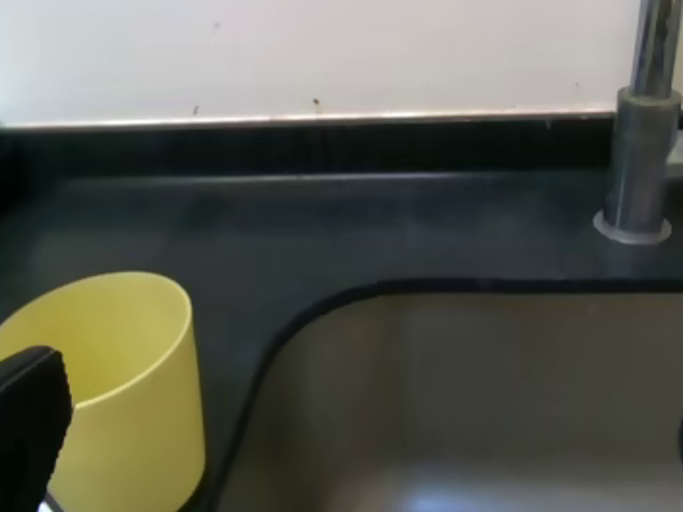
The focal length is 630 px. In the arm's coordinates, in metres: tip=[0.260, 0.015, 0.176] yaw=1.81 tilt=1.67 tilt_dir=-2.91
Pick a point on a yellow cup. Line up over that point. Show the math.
Yellow cup: pixel (107, 371)
Where the gripper would land: below the picture
Error right in the picture ≈ -0.133 m
Error up in the picture ≈ 0.111 m
Picture right, in the arm's axes = (cos(yaw), sin(yaw)) = (cos(1.81), sin(1.81)) = (-0.237, 0.972)
Picture up, in the arm's axes = (-sin(yaw), cos(yaw)) = (-0.972, -0.237)
Move = error right × picture right + error up × picture up = -0.133 × (-0.237, 0.972) + 0.111 × (-0.972, -0.237) = (-0.076, -0.156) m
Target = tip + move = (0.260, 0.015) + (-0.076, -0.156) = (0.184, -0.141) m
Length of the move = √((-0.076)² + (-0.156)²) = 0.174 m
Lined up to begin with (within 0.02 m)? 0.174 ≥ 0.02, so no
